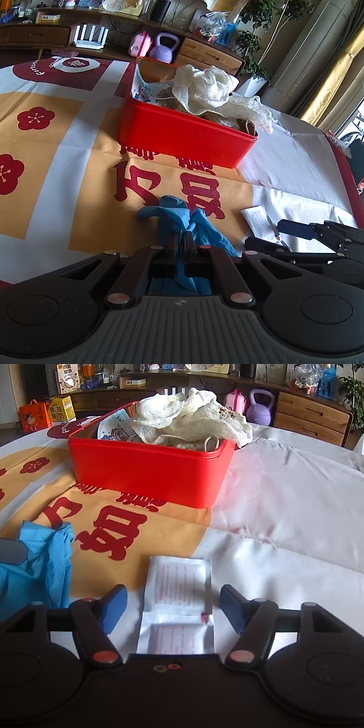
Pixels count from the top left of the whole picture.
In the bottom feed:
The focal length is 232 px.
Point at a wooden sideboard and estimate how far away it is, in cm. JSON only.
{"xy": [311, 412], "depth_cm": 110.2}
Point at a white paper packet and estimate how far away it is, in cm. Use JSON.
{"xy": [180, 594], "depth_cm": 16.1}
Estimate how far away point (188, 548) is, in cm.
19.0
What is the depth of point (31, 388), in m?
1.68
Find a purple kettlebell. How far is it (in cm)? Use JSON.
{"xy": [261, 406], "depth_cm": 124.9}
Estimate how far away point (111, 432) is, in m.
0.29
